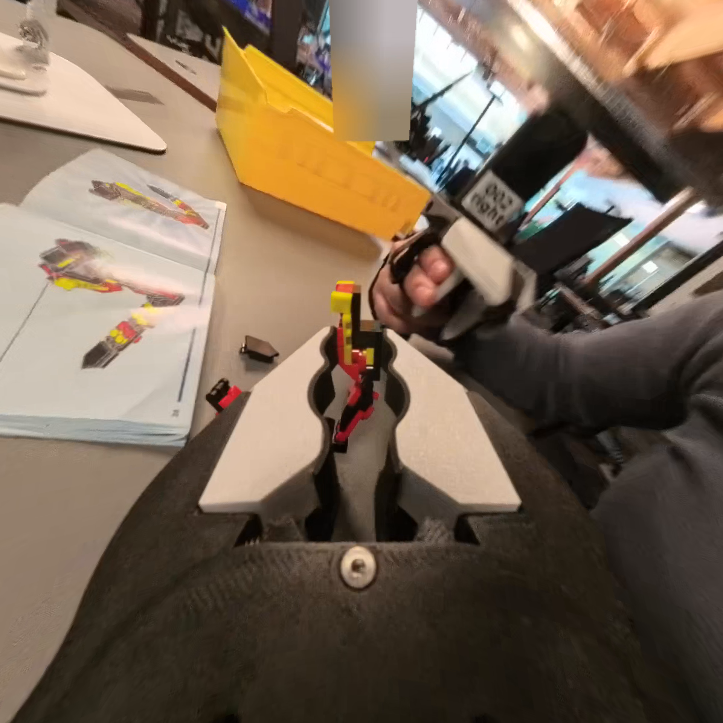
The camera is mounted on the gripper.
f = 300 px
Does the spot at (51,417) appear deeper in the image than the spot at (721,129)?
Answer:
no
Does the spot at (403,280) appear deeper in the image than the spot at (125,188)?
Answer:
no
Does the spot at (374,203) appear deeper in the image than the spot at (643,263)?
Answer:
no
